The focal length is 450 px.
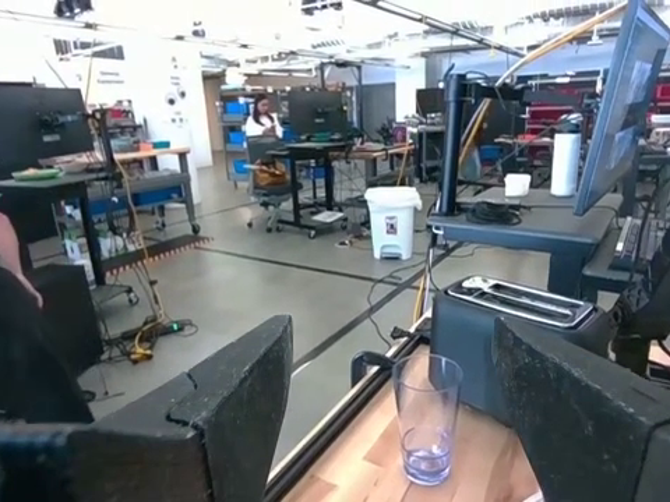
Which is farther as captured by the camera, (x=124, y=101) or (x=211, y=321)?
(x=124, y=101)

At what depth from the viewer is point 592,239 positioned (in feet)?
3.421

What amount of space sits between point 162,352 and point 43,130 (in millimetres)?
1508

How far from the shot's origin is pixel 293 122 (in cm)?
449.0

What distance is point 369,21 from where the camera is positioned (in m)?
5.199

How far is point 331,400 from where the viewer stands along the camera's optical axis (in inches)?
82.15

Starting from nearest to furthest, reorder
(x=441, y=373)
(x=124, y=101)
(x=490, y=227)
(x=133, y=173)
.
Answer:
(x=441, y=373), (x=490, y=227), (x=133, y=173), (x=124, y=101)

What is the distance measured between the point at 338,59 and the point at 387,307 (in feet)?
11.812

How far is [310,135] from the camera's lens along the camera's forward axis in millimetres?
4600

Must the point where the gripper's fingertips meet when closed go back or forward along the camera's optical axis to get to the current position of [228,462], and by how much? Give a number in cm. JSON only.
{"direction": "back", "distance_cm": 4.2}

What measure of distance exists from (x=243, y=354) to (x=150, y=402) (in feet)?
0.066

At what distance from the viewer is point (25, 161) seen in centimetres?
273.8

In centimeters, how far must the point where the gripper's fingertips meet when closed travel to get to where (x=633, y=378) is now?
5.1

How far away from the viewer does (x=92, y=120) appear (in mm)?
2956

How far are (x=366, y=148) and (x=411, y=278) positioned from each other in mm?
1982

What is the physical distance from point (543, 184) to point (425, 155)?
10.586 ft

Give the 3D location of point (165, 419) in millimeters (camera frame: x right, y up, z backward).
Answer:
(-22, -22, -60)

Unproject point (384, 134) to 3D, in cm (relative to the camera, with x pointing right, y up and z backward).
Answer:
(57.6, 134.3, -520.9)

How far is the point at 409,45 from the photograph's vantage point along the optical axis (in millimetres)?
5299

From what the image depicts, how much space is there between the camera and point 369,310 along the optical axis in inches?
118.45

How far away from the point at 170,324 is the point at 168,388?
303.6cm

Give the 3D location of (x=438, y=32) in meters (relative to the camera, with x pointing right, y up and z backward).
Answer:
(1.214, 2.543, -5.216)

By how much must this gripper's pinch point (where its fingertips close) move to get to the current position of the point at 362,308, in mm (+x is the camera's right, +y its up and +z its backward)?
(171, -370, -2931)

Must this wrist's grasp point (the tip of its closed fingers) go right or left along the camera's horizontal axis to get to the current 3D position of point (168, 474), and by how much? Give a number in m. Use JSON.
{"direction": "left", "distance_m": 0.033}

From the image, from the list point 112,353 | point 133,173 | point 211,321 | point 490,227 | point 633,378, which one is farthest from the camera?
point 133,173

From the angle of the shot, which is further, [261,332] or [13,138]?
[13,138]

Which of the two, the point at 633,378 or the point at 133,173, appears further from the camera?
the point at 133,173
